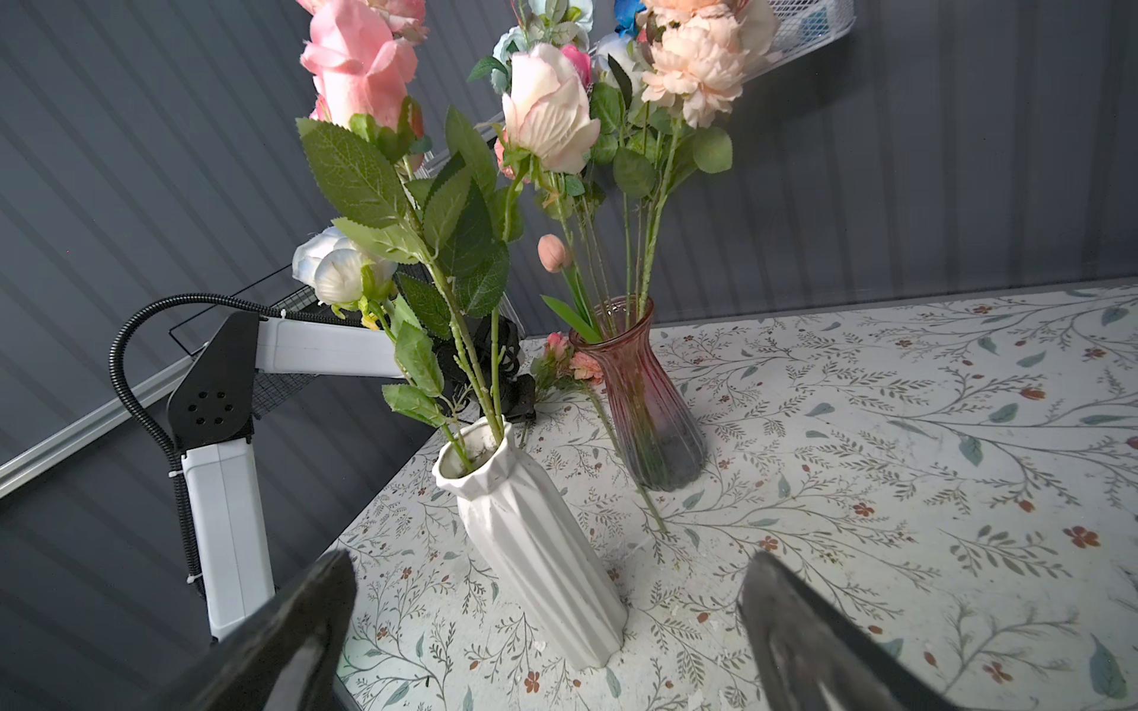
Q: What's the actual width across the white ribbed vase?
A. 7.6 cm B. 14.7 cm C. 28.6 cm
A: A.
Q: Actual length of the white ribbed vase, please.
A. 13.4 cm B. 24.6 cm
A: B.
Q: Depth reading at the white ribbed vase?
A. 68.3 cm B. 30.7 cm C. 101.9 cm D. 45.7 cm
A: B.
